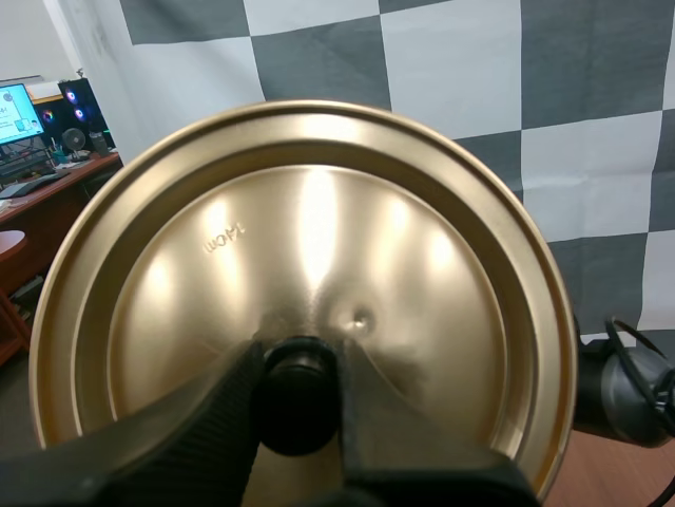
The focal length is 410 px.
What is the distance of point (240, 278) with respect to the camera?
0.14 m

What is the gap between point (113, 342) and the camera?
0.15 meters

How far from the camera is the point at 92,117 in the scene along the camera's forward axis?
134.58 inches

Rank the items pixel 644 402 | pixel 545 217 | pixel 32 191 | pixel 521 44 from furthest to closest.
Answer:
pixel 32 191
pixel 545 217
pixel 521 44
pixel 644 402

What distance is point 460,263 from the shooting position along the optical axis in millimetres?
148

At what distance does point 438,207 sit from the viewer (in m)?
0.15

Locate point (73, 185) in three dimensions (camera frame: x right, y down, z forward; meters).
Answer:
(-1.918, -0.474, 2.869)

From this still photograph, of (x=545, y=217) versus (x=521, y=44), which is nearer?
(x=521, y=44)

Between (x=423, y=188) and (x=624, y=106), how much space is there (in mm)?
478

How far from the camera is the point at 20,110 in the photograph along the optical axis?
306.9cm

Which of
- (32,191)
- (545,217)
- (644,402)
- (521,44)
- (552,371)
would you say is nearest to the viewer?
(552,371)

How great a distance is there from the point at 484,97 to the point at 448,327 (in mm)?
437

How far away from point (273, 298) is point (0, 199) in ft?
10.41

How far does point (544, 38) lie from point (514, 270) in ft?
1.46

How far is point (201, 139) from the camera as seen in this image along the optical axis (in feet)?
0.47

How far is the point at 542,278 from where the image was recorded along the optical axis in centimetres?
14.1

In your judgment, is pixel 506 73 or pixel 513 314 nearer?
pixel 513 314

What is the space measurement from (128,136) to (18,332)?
2482 millimetres

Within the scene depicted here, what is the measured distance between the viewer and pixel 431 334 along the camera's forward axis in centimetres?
14.5

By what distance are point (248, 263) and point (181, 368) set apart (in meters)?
0.04

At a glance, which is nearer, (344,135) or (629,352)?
(344,135)

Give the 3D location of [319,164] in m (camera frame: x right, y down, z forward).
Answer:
(-0.009, -0.032, 0.149)

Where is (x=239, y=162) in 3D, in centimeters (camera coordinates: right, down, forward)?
(-3.7, -3.2, 14.5)
